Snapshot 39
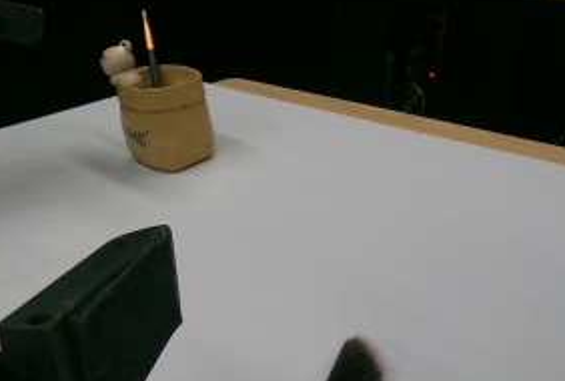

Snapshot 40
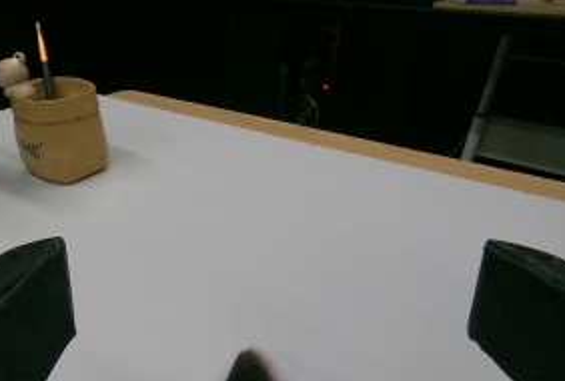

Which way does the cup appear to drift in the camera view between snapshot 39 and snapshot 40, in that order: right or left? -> left
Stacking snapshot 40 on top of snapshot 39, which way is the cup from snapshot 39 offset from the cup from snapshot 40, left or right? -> right
